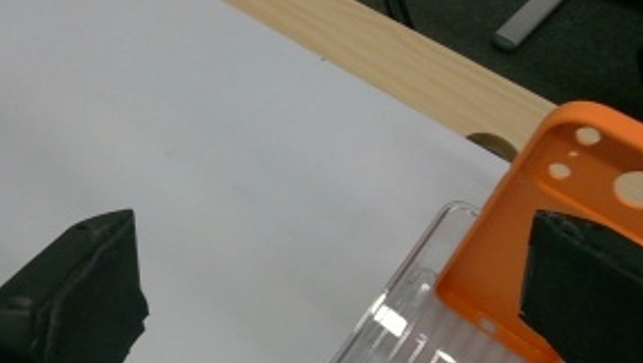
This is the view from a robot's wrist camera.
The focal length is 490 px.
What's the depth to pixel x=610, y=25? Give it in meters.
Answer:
It's roughly 1.45 meters from the lens.
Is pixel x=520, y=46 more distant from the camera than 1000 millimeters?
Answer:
Yes.
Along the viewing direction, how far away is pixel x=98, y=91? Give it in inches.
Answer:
Depth: 14 inches.
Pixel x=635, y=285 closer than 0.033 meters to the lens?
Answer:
No.
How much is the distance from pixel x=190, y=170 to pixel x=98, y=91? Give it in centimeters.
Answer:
Approximately 11 centimeters.
